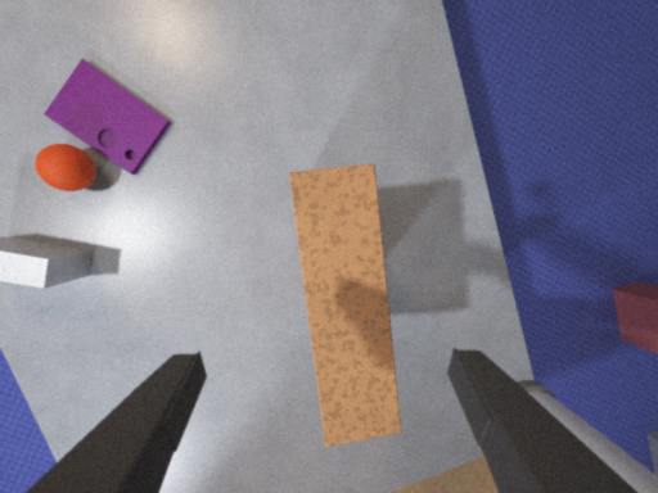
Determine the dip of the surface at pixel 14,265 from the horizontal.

Roughly 0 degrees

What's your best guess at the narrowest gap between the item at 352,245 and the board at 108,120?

Roughly 19.0 cm

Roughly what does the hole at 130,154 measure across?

Roughly 1.3 cm

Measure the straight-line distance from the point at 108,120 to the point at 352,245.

Roughly 39.4 cm

